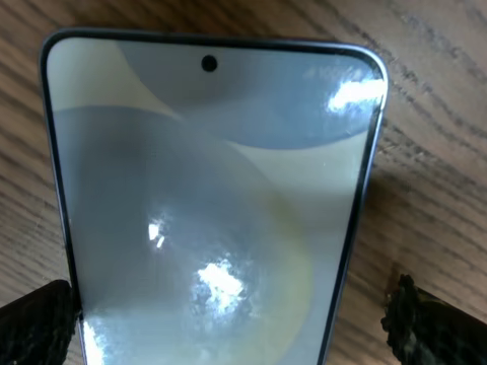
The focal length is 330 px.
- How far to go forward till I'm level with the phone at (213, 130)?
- 0.7cm
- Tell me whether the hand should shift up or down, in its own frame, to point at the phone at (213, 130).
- up
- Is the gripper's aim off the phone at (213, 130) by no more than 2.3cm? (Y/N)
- N
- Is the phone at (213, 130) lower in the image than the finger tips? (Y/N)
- N
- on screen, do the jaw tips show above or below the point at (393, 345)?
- above
